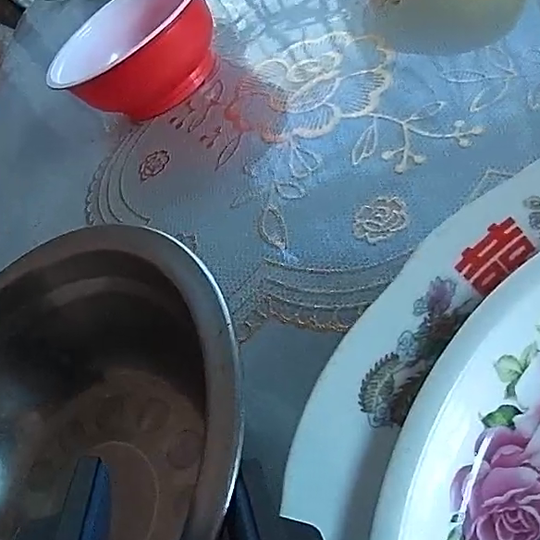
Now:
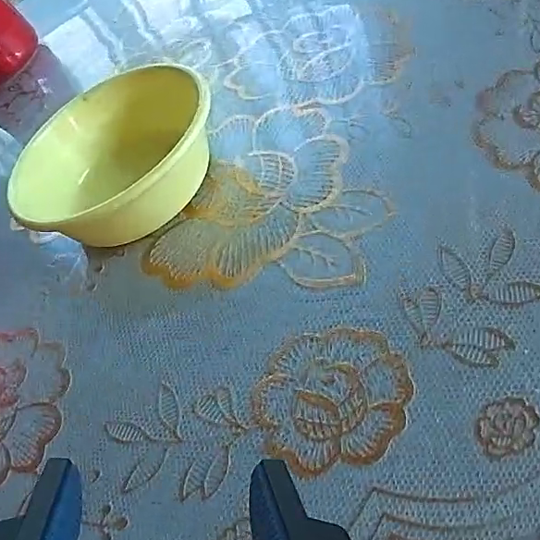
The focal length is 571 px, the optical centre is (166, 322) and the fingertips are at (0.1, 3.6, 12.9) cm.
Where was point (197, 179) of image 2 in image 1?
out of view
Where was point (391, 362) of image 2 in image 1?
out of view
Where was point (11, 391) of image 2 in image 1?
[326, 71]
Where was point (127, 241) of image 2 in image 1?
out of view
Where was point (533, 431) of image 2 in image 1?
out of view
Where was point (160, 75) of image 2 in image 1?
out of view
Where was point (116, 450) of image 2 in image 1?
[455, 88]
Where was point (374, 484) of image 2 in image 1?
out of view
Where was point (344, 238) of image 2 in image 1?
out of view
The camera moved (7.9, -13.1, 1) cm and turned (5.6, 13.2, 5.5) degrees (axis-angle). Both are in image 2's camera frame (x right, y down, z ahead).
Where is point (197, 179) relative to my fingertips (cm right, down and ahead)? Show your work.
Match in image 1: out of view, so can't triangulate
Estimated depth ≈ 25.9 cm
Right of the camera = (x - centre x) · depth / focal length = (197 - 166) · 25.9 / 571 = 1.4 cm
Down from the camera = (y - centre y) · depth / focal length = (179 - 322) · 25.9 / 571 = -6.5 cm
Offset = (right, down, depth) - fingertips = (1.4, -6.5, 25.9) - (0.1, 3.6, 12.9) = (1.3, -10.1, 13.0) cm
Would the fingertips close on that exact spot? no
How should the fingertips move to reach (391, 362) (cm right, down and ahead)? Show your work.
Match in image 1: out of view, so can't triangulate
Estimated depth ≈ 17.8 cm
Right of the camera ≈ 7.4 cm
Down from the camera ≈ 1.3 cm
Offset = (right, down, depth) - fingertips = (7.4, 1.3, 17.8) - (0.1, 3.6, 12.9) = (7.3, -2.3, 4.9) cm
Would the fingertips close on that exact spot? no
